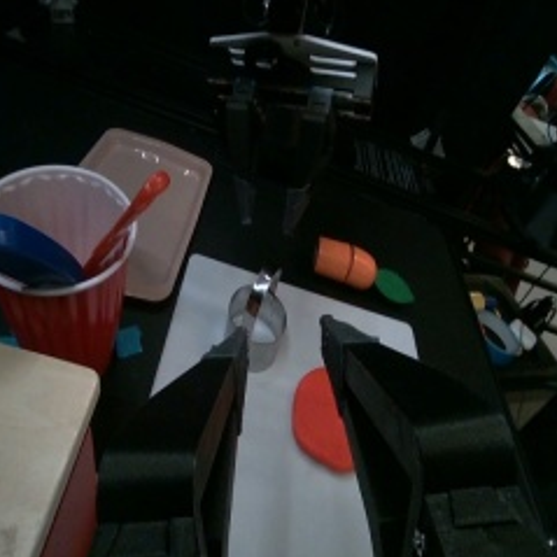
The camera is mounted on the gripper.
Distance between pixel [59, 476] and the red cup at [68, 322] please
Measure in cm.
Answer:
9.6
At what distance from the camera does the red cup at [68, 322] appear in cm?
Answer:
23.7
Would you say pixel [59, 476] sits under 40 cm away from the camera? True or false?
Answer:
True.
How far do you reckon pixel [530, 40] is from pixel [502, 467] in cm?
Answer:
74.5
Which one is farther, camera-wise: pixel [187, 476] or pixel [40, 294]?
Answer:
pixel [40, 294]
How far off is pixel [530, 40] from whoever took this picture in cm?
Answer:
61.5
